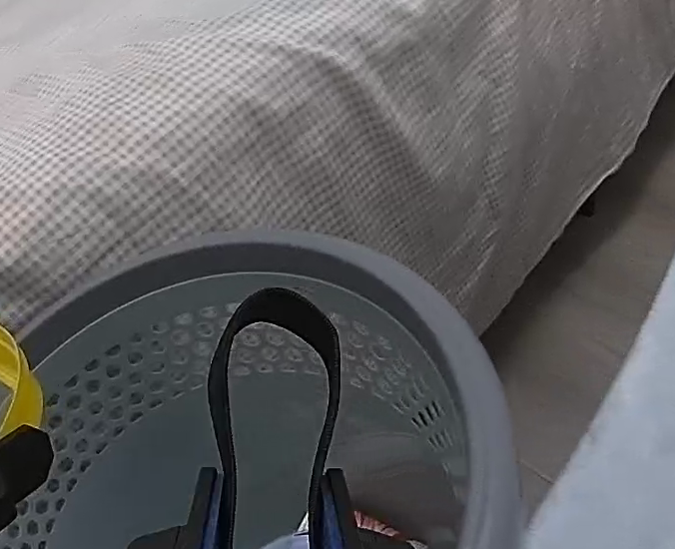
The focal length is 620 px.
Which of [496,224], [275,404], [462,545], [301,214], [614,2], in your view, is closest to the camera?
[462,545]

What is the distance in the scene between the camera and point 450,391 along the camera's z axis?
0.204m

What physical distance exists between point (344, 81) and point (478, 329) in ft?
1.126

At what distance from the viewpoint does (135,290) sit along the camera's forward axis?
0.301 meters

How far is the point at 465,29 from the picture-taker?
17.81 inches

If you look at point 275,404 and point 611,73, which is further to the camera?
point 611,73

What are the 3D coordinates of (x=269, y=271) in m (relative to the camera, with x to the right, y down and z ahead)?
(-0.032, -0.002, 0.286)

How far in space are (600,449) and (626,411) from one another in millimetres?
18

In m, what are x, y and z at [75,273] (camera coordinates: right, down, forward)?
(-0.138, -0.003, 0.303)

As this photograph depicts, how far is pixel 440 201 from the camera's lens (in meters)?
0.487

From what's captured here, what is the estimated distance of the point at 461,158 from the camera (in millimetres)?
492

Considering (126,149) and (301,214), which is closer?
(126,149)

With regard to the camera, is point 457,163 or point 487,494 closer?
point 487,494

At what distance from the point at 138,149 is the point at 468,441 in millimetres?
235

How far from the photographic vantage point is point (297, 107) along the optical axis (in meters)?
0.369

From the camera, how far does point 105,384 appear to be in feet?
1.039

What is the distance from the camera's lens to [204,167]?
0.335m

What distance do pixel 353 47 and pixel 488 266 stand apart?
280 millimetres

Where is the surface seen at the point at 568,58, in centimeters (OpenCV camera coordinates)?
(24.2, -22.5, 57.6)

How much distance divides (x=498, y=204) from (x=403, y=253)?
131mm

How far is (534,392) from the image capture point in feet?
2.243

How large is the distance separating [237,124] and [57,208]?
0.113 metres

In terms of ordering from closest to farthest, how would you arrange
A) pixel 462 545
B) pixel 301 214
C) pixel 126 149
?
1. pixel 462 545
2. pixel 126 149
3. pixel 301 214
